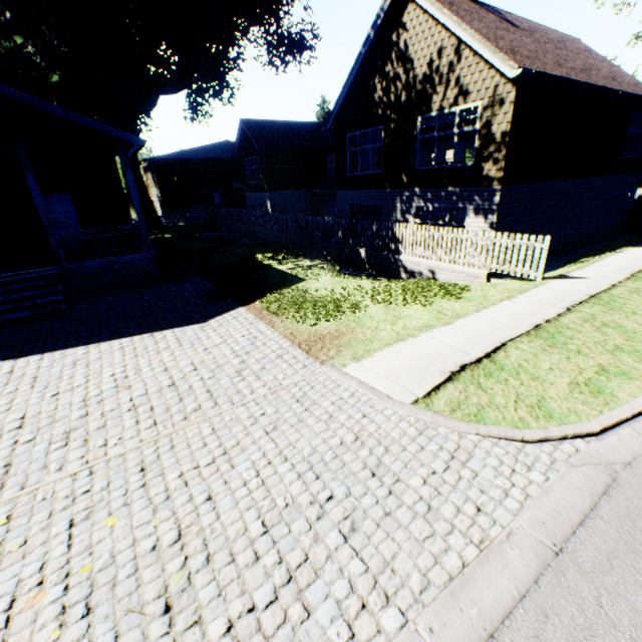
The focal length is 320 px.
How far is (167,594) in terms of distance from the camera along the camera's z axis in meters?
2.57

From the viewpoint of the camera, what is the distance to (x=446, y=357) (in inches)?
220

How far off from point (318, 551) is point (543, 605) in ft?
5.71

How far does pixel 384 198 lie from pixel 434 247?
5.98 m

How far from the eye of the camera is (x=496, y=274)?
13.5 m

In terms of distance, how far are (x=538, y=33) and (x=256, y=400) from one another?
22.1 metres

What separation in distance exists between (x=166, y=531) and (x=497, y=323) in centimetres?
665

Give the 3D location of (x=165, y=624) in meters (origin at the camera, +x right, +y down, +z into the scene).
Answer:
(-1.16, 2.26, 2.39)

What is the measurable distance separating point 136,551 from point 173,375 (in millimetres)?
3200

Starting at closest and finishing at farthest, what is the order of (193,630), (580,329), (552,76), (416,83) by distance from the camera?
(193,630)
(580,329)
(552,76)
(416,83)

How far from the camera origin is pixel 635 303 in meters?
7.29

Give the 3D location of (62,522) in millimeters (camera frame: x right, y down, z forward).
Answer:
(-2600, 2024, 3230)

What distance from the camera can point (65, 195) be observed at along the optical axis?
13375 millimetres

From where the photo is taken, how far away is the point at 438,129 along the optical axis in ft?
68.6

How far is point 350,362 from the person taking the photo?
5.65 meters

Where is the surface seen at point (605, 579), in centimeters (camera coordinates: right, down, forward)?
(225, 204, 254)

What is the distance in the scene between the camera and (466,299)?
841cm

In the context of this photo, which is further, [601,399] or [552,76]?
[552,76]

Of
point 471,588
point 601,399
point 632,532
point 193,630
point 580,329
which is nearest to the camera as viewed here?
point 193,630

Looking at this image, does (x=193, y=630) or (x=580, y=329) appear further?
(x=580, y=329)

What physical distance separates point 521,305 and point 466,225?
6.86 meters

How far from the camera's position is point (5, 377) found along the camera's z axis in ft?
19.7
